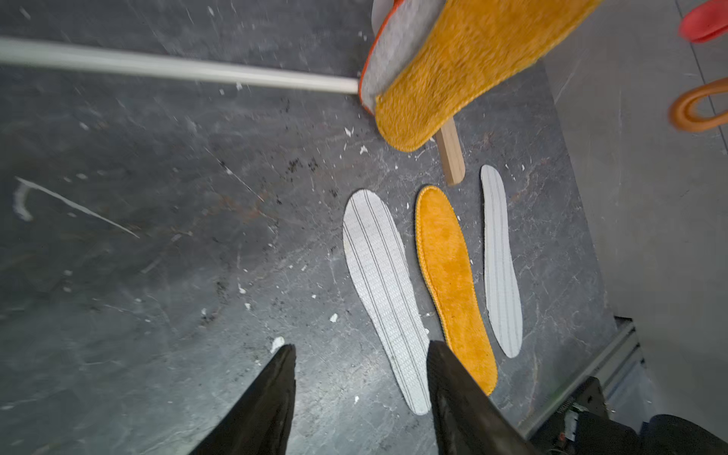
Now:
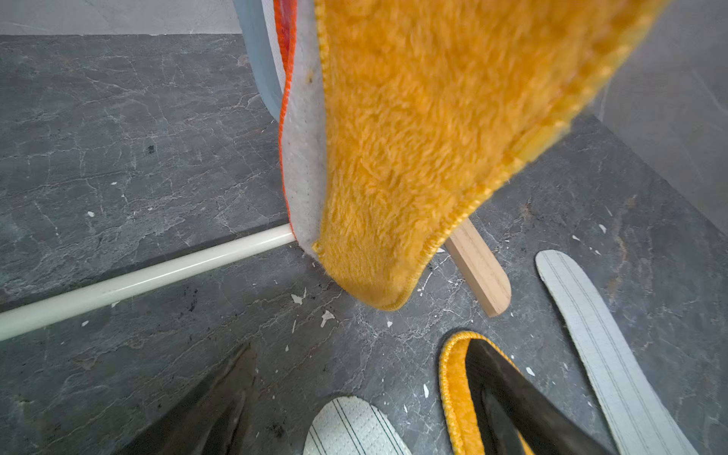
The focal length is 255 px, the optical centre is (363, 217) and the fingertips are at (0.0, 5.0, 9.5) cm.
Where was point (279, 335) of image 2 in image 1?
[336, 148]
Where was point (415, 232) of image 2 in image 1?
[458, 95]
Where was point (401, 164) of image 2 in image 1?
[468, 56]
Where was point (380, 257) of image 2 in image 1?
[426, 109]
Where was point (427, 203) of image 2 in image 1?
[472, 79]
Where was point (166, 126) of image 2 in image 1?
out of view
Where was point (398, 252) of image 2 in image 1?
[442, 105]
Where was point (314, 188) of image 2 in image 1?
[397, 58]
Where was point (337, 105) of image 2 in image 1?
[451, 14]
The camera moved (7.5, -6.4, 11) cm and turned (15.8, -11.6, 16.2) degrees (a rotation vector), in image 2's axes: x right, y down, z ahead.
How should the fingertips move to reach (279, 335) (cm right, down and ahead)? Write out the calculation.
Same point in image 1: (336, 148)
Lens distortion: small, but non-square pixels can throw off triangulation
Estimated depth ≈ 16.7 cm
Right of the camera ≈ -5.5 cm
Down from the camera ≈ 7.3 cm
Offset = (right, down, depth) − fingertips = (-5.5, 7.3, 16.7) − (0.0, 5.0, 9.5) = (-5.5, 2.3, 7.2) cm
Is that point where the fingertips would close? no
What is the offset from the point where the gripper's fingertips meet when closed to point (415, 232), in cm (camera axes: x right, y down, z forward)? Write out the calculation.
Same point in image 1: (458, 95)
Lens distortion: small, but non-square pixels can throw off triangulation
Estimated depth ≈ 9.2 cm
Right of the camera = (x − centre x) × depth ÷ focal length = (415 − 363) × 9.2 ÷ 255 = 1.9 cm
Down from the camera = (y − centre y) × depth ÷ focal length = (232 − 217) × 9.2 ÷ 255 = 0.5 cm
Offset = (right, down, depth) − fingertips = (1.9, 0.5, 9.2) − (0.0, 5.0, 9.5) = (1.9, -4.5, -0.3) cm
Is that point where the fingertips would close? no
